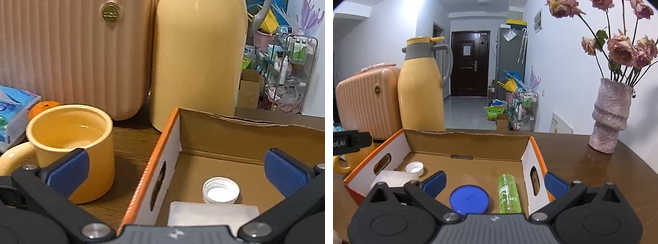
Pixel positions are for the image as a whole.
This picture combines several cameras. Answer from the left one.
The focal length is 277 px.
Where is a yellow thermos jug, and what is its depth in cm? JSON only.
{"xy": [201, 28], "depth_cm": 35.4}
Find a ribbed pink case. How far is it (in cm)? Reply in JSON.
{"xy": [61, 43], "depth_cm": 37.2}
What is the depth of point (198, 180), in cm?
32.2
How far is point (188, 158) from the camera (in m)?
0.362
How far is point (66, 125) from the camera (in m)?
0.313
